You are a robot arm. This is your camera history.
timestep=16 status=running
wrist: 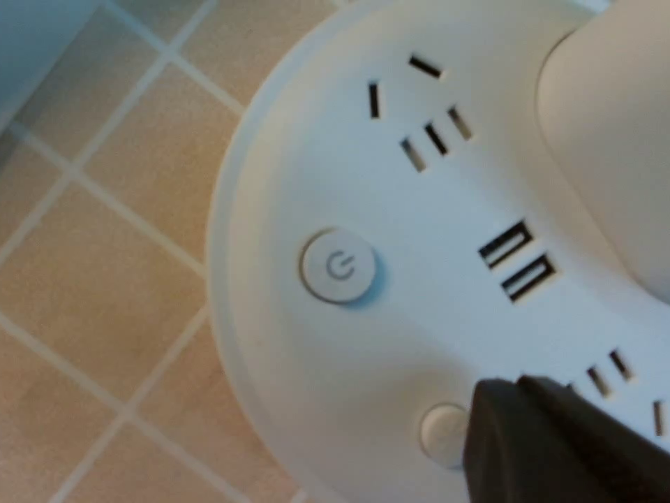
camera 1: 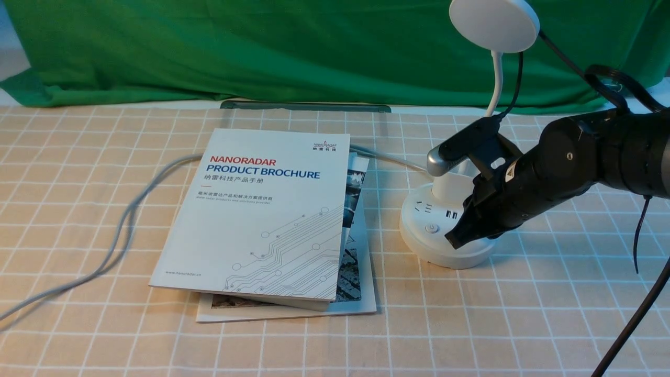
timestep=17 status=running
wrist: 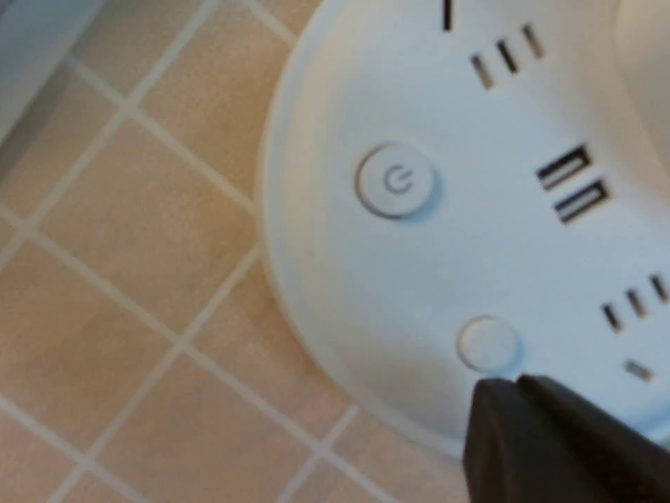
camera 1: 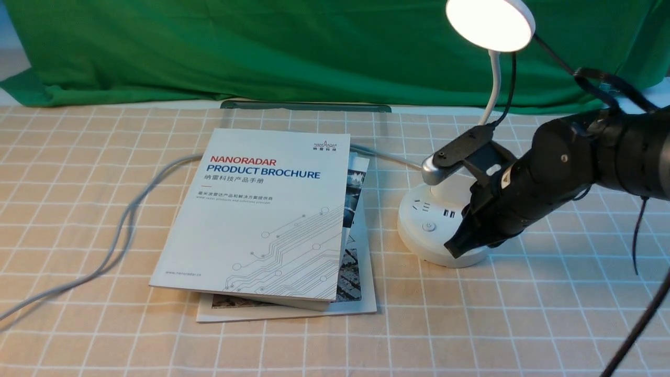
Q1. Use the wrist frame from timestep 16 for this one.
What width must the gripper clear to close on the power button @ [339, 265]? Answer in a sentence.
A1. The physical width of the power button @ [339, 265] comes out to 0.015 m.

